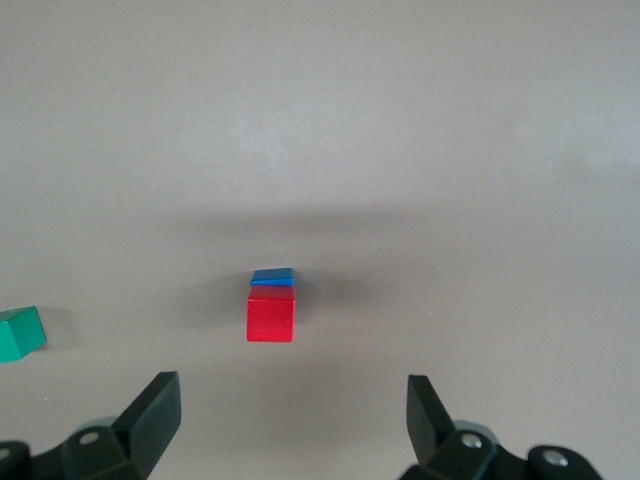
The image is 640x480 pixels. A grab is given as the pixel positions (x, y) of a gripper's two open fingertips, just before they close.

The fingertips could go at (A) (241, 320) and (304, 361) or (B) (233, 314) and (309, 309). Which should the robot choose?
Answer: B

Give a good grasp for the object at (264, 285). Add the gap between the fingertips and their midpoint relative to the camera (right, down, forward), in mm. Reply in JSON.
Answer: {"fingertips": [[240, 307], [303, 306]], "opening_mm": 70, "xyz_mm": [-56, 73, 432]}

